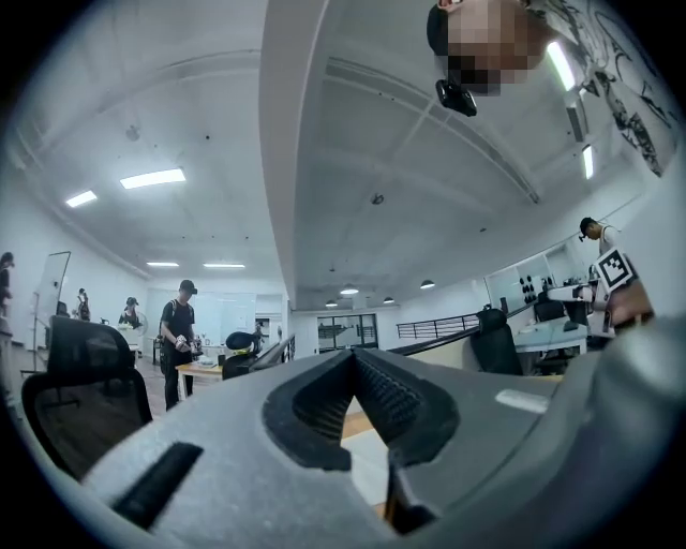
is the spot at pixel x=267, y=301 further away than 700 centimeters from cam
Nope.

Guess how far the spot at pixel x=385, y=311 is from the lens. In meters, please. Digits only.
7.715

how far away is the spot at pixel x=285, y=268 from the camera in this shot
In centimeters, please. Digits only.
254.2

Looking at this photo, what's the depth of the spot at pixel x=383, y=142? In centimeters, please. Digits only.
195.9

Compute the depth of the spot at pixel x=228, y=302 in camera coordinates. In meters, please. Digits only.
4.232

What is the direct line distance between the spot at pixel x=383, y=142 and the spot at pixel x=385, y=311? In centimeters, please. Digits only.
704.7

